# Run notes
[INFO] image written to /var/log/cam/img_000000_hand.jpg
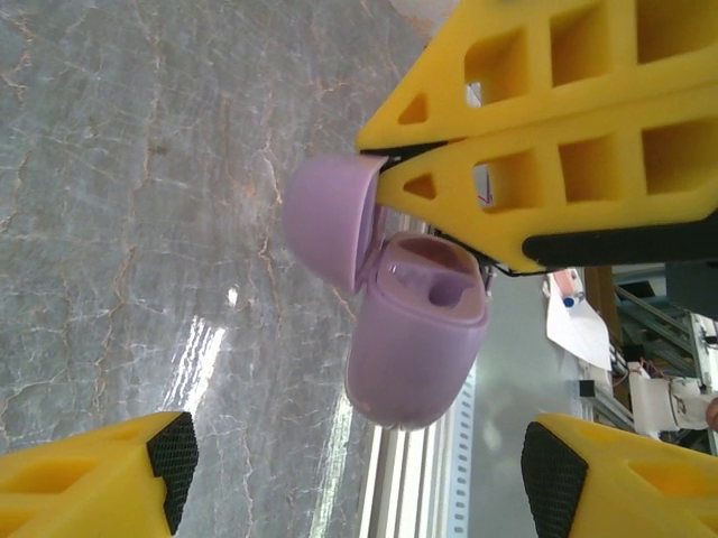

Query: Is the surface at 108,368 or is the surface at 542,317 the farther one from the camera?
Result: The surface at 542,317
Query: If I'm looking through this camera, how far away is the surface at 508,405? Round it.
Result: Around 0.56 meters
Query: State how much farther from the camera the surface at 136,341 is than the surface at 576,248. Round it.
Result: Around 0.16 meters
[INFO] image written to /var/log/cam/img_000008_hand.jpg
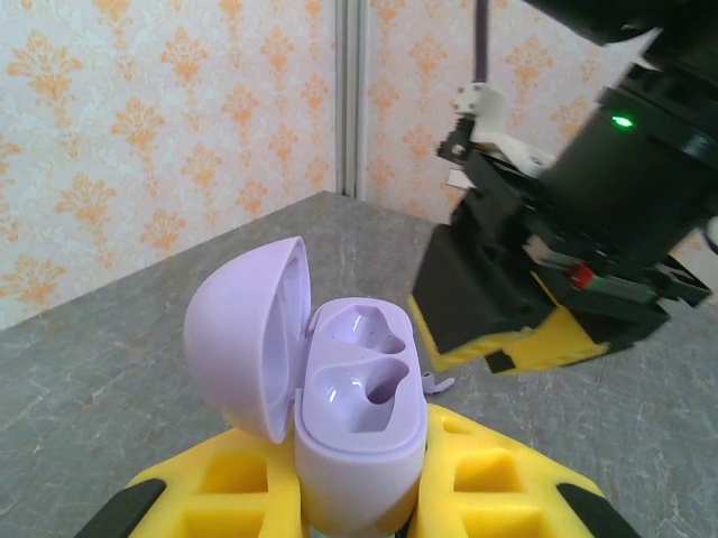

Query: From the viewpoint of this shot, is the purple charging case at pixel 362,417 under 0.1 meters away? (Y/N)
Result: Y
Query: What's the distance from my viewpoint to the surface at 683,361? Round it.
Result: Around 0.40 meters
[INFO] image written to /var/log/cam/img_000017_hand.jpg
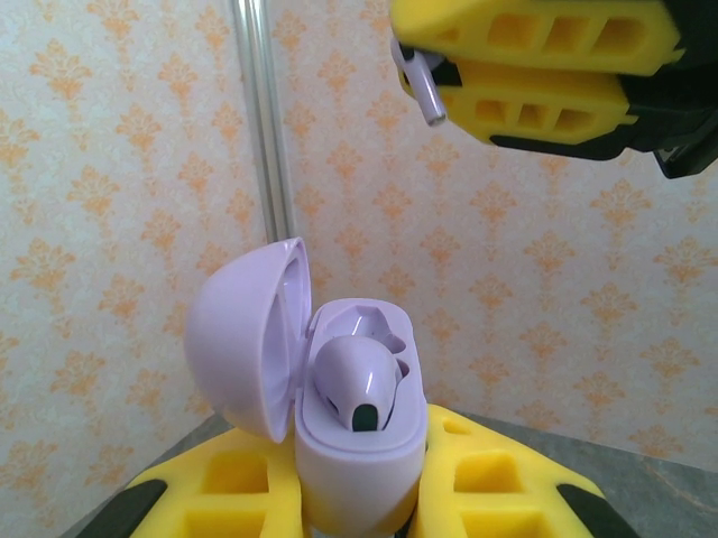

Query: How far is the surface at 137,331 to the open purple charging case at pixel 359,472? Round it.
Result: Around 0.55 meters
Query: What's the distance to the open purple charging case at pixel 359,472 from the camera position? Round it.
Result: Around 0.06 meters
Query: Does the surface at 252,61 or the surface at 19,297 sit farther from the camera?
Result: The surface at 252,61
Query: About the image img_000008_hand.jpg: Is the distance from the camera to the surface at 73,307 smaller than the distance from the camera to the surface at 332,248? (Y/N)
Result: Y
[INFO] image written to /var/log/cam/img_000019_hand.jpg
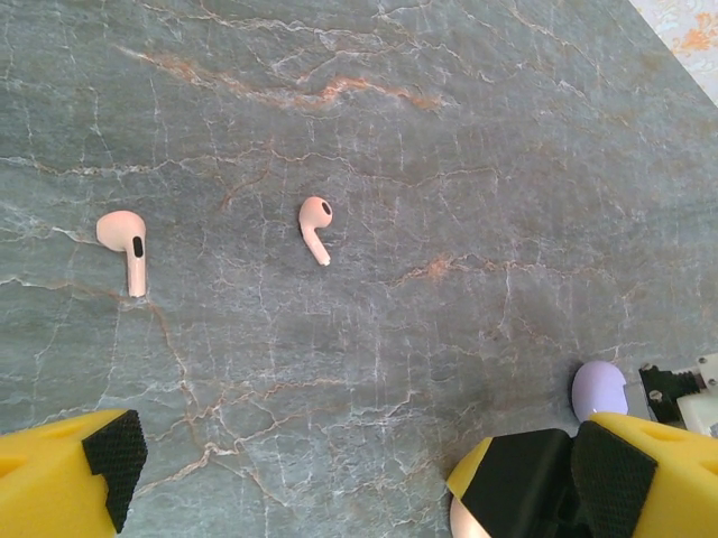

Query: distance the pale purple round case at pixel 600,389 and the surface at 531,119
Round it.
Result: Around 0.20 meters
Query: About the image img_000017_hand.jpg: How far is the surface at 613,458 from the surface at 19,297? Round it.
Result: Around 0.66 meters
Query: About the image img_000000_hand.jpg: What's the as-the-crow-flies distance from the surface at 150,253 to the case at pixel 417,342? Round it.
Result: Around 0.22 meters
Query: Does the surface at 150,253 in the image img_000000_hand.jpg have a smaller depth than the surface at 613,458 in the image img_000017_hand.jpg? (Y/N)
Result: Y
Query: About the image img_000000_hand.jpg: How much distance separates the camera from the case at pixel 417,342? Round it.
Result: Around 0.06 meters
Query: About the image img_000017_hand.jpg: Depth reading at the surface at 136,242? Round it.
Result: Around 0.52 meters
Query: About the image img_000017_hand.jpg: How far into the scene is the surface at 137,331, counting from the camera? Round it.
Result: Around 0.53 meters
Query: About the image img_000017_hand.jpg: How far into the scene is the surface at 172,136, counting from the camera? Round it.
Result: Around 0.55 meters
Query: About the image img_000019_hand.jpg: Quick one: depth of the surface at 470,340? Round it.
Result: Around 0.26 meters
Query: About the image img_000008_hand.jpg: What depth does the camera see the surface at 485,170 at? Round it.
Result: Around 0.17 meters
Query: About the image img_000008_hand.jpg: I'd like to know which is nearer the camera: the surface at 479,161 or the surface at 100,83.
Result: The surface at 479,161
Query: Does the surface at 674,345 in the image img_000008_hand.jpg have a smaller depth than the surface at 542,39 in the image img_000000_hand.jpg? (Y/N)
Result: N
